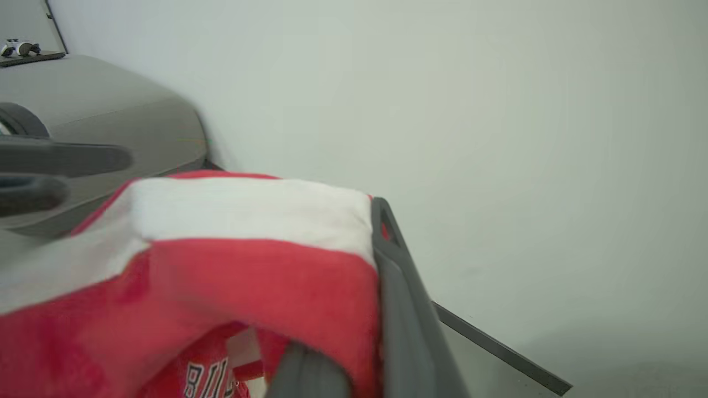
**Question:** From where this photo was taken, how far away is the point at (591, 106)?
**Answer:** Around 27.6 centimetres

